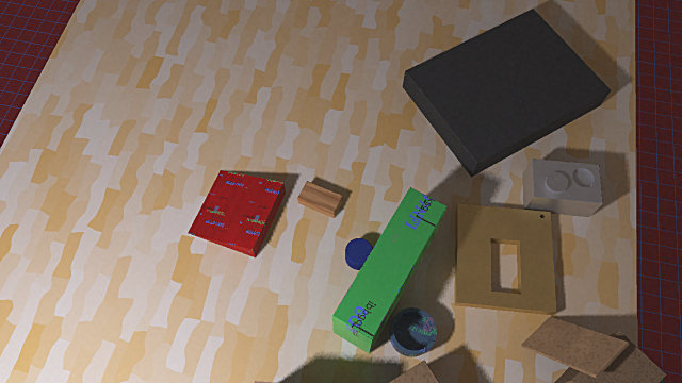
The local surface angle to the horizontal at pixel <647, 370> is 0°.
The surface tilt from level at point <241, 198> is 18°.
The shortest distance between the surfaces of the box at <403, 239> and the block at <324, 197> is 78 millimeters.
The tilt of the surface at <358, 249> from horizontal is 0°.
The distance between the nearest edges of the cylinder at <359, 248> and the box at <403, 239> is 4 millimeters.
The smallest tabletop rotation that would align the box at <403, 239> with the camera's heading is 31°.
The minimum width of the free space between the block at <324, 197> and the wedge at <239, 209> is 23 millimeters.
